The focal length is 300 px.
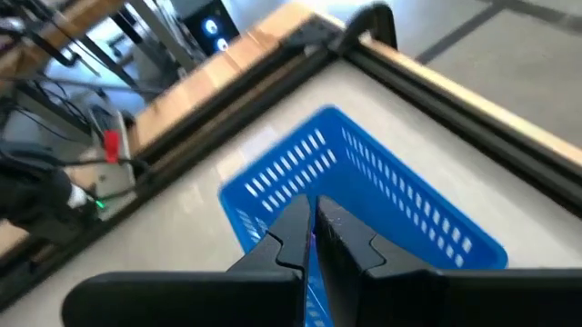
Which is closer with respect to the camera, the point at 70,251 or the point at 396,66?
the point at 396,66

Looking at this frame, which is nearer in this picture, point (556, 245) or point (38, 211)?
point (556, 245)

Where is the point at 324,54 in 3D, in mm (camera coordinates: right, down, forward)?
(40, -123, 334)

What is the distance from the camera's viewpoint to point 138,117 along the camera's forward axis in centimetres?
45.4

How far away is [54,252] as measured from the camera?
1.097 ft

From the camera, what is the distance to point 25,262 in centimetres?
33.8

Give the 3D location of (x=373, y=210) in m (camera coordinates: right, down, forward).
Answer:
(0.065, 0.037, 0.228)

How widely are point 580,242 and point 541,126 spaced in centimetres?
111.4

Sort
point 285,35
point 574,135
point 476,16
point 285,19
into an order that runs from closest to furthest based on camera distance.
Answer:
point 285,35 → point 285,19 → point 574,135 → point 476,16

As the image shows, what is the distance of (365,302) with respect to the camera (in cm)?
6.0

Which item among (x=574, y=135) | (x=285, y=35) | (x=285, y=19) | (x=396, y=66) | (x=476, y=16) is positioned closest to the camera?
(x=396, y=66)

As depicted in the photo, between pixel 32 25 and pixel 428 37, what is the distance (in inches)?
64.38

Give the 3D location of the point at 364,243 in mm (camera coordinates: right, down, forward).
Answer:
(18, 19, 70)

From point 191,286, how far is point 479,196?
227 millimetres

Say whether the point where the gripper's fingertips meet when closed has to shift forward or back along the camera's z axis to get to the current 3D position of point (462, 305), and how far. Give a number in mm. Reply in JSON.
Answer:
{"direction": "back", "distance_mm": 73}

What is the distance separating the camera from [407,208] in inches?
8.00

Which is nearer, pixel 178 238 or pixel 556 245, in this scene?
pixel 556 245

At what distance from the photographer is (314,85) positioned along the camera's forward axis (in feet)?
1.106

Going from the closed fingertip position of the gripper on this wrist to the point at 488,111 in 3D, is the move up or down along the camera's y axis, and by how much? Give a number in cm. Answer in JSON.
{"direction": "up", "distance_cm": 5.8}

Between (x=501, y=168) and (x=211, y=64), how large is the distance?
39.4 centimetres

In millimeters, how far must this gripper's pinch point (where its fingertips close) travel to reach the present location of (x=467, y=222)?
91

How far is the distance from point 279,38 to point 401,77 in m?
0.195

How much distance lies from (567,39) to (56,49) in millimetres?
1915

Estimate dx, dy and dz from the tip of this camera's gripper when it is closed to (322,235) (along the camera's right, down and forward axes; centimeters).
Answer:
(0.0, 0.4, -1.9)

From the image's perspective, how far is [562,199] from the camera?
18.5 cm

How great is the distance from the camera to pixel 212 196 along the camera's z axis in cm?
30.8

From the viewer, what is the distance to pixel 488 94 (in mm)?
1165
